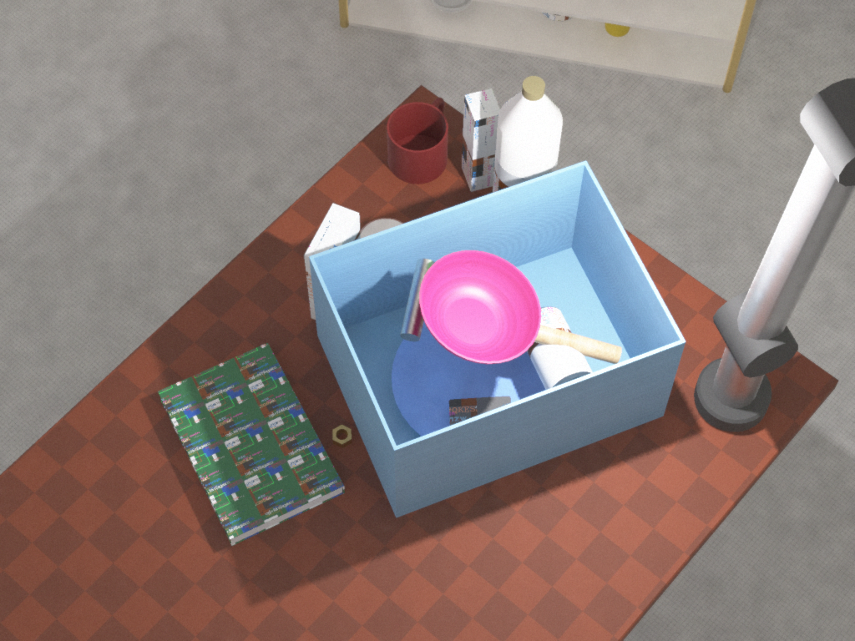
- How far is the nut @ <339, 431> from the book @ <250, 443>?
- 0.12 meters
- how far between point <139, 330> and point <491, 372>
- 1.16 meters
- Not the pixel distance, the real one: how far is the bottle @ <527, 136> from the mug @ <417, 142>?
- 0.32 meters
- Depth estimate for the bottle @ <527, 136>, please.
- 2.26 meters
